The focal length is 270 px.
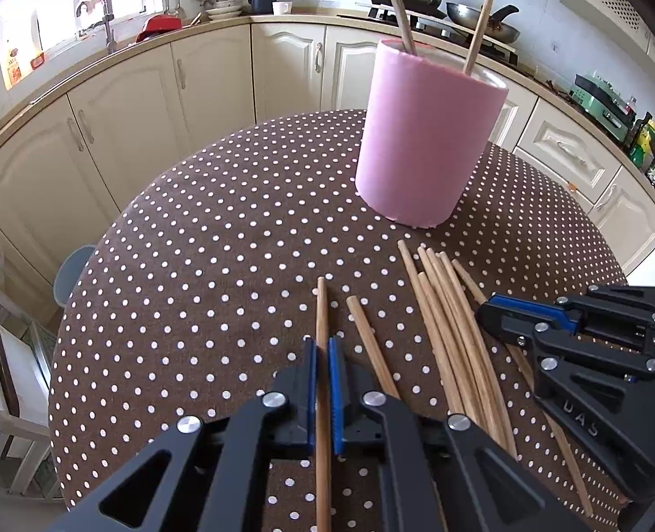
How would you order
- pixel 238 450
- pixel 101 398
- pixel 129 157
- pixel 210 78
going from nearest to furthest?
1. pixel 238 450
2. pixel 101 398
3. pixel 129 157
4. pixel 210 78

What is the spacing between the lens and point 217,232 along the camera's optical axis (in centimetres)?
17.0

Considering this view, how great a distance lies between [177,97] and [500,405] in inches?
50.41

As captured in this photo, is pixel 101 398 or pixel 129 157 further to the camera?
pixel 129 157

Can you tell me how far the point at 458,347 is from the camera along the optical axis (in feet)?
0.43

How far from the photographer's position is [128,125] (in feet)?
2.37

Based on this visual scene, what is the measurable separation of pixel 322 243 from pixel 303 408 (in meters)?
0.12

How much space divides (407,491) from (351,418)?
30 mm

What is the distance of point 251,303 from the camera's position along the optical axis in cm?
14.3

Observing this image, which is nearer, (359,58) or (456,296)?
(456,296)

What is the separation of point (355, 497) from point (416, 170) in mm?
171

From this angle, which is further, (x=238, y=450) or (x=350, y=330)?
(x=350, y=330)

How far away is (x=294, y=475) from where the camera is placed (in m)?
0.10

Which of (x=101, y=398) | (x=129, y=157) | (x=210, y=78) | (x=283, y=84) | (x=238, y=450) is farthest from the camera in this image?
(x=283, y=84)

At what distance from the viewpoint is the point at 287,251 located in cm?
16.5

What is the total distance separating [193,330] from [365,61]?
1082 mm

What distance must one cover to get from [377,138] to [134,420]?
0.21 metres

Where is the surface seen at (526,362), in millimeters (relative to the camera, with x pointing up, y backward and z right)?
(-55, -122, 117)

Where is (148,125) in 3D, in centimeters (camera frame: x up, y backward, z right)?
(56.6, -80.0, -69.9)

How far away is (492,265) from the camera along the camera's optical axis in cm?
17.3

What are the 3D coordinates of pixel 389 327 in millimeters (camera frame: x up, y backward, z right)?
(-33, -141, 33)

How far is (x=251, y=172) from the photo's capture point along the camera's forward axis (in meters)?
0.21

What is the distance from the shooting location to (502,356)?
0.13 meters
